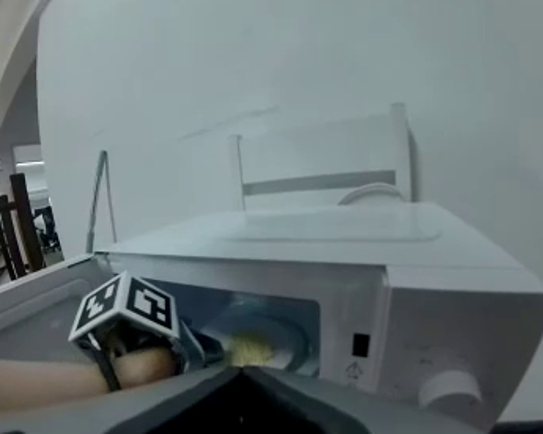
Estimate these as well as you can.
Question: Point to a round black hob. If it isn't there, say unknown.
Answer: unknown

Question: Give the pixel coordinates of a plate. If it isn't there, say unknown.
Answer: (260, 349)

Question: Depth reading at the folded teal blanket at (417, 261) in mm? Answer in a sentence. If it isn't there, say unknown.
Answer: unknown

Question: Guess how far pixel (202, 282) is from the lens. (Unit: mm) Answer in a sentence.
Answer: Looking through the camera, pixel (202, 282) is about 208 millimetres away.

Question: How far does the camera sit from pixel (240, 98) in mm? Answer in a sentence.
Answer: The distance between the camera and pixel (240, 98) comes out to 521 millimetres.

